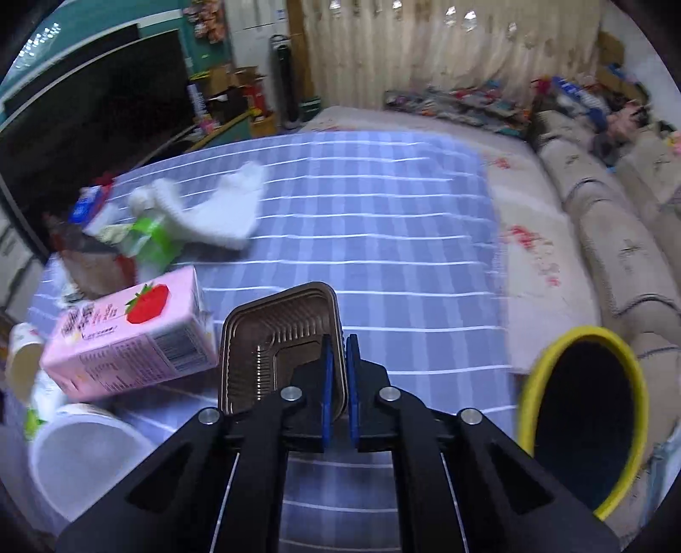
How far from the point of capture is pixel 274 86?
68.25 inches

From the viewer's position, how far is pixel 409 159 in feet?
0.83

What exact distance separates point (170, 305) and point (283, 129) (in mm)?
2343

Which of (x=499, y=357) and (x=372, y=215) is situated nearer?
(x=499, y=357)

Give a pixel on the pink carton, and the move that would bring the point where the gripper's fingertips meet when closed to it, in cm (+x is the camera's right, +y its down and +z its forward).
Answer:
(127, 335), offset (-10.3, -0.9, -3.5)

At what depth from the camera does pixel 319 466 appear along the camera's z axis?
11.1 centimetres

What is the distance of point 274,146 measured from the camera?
0.910ft

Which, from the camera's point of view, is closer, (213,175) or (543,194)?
(213,175)

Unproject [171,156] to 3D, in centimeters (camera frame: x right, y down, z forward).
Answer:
(-98.5, -72.0, 120.0)

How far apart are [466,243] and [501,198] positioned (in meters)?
1.16

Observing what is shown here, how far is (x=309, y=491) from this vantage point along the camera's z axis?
102 mm

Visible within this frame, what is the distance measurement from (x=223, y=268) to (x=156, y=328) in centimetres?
10.0

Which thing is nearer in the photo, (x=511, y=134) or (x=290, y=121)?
(x=511, y=134)

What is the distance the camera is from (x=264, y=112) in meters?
1.81

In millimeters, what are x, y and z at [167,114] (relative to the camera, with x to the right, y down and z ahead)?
(-1124, -1082, 1196)

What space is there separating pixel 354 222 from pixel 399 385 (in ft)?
0.44

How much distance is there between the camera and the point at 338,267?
187 mm

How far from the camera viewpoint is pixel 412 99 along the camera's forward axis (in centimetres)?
181.9
